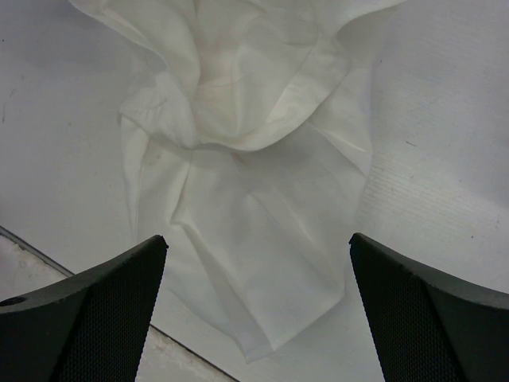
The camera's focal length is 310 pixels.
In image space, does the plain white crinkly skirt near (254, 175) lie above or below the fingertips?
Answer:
Above.
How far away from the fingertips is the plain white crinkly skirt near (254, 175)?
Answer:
155 millimeters.
